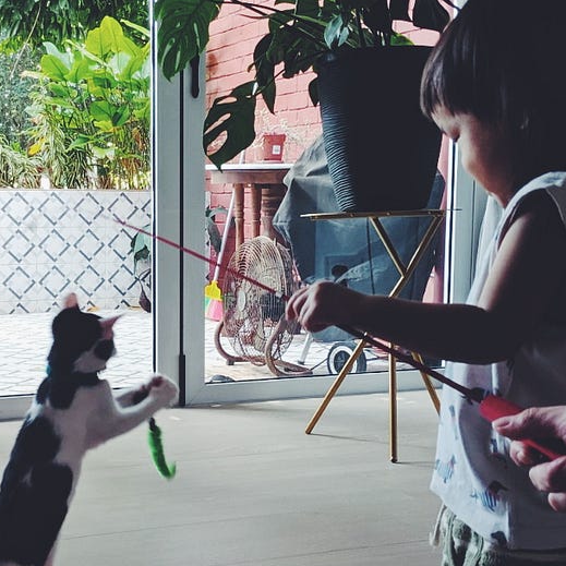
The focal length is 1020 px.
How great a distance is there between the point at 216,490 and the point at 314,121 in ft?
4.25

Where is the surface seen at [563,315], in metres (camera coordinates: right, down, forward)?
(0.26, 0.03, 0.99)

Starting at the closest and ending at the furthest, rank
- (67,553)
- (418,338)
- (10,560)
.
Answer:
(418,338), (10,560), (67,553)

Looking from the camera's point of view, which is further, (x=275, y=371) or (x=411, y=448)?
(x=275, y=371)

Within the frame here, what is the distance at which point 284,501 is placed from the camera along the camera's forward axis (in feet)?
7.40

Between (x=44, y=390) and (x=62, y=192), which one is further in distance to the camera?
(x=62, y=192)

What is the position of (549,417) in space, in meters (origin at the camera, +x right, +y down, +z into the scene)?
(0.17, 0.08, 0.67)

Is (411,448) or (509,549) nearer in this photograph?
(509,549)

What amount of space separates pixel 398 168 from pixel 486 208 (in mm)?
693

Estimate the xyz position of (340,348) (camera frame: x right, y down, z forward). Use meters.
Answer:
(0.18, 0.21, 3.37)

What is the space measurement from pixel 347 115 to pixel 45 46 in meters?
0.98

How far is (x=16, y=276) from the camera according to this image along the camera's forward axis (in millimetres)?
2991

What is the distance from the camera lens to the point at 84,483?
232 centimetres

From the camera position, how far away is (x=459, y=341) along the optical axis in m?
0.91

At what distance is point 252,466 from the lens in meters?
2.51

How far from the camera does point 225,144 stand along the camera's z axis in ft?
8.98

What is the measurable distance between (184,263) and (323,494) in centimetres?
102

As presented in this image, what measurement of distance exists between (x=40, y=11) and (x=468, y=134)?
2141 millimetres

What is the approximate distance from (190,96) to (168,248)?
0.46 meters

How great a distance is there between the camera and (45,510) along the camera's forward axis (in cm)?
126

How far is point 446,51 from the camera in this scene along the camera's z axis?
104cm

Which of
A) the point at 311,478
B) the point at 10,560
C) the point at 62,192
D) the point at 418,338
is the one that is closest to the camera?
the point at 418,338

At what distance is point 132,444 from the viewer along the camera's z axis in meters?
2.68
